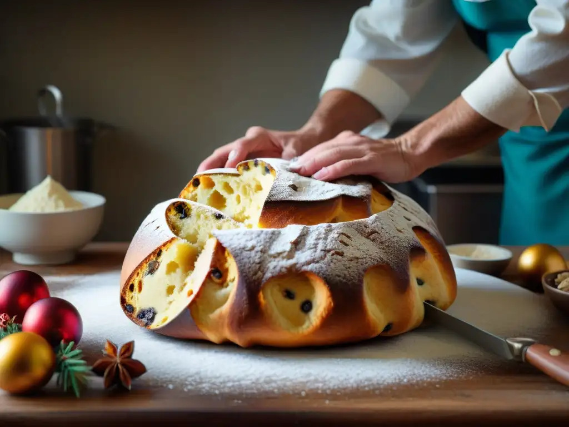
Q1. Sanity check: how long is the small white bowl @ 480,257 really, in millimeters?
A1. 87 mm

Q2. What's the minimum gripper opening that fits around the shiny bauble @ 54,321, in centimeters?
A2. 6.0 cm

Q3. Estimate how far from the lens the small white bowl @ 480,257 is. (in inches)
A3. 53.2 in

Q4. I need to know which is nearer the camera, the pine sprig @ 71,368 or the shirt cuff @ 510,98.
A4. the pine sprig

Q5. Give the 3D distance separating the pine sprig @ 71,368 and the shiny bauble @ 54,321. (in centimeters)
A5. 7.6 cm

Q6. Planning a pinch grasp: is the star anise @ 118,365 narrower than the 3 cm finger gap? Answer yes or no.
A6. no

